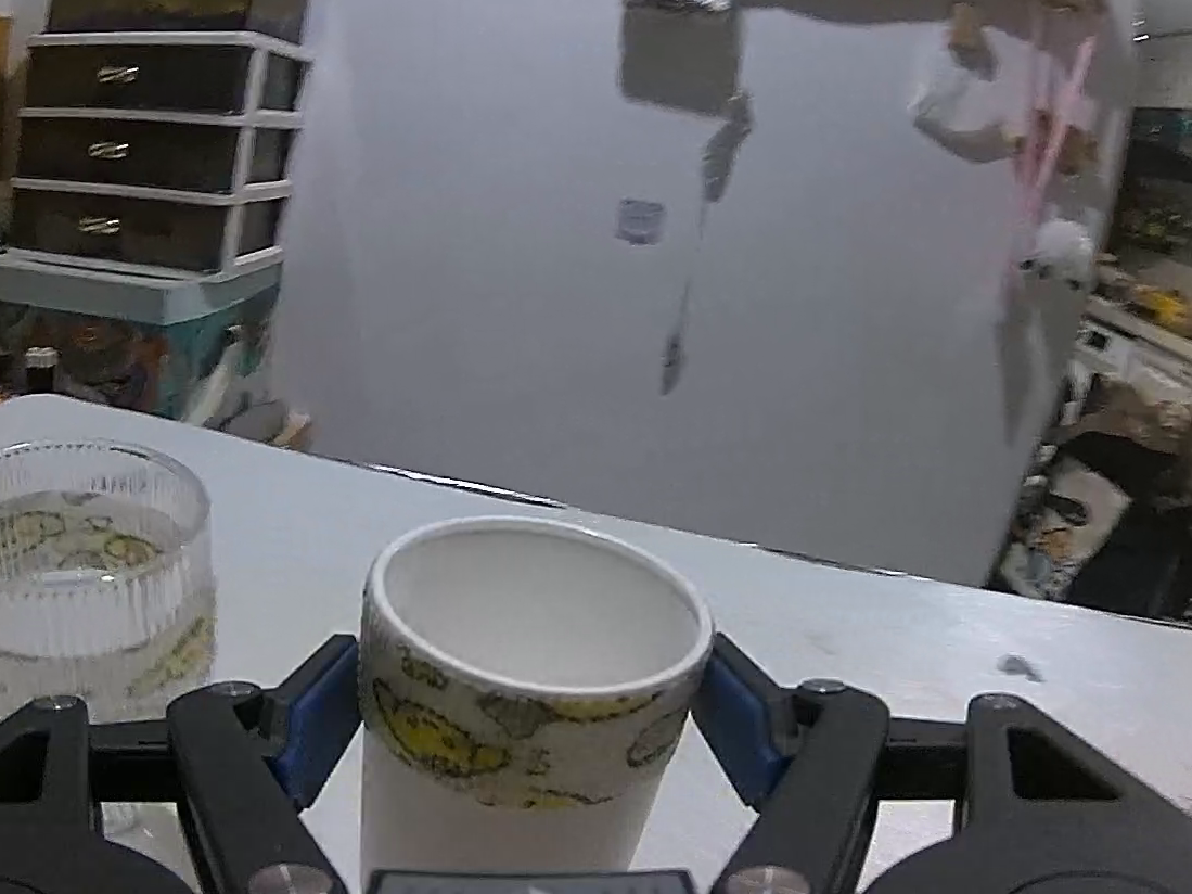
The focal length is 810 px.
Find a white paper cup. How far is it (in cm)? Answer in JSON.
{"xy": [521, 745], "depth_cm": 11.0}
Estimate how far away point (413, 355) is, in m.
1.081
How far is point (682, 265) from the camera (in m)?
1.000
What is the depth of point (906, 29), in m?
0.840
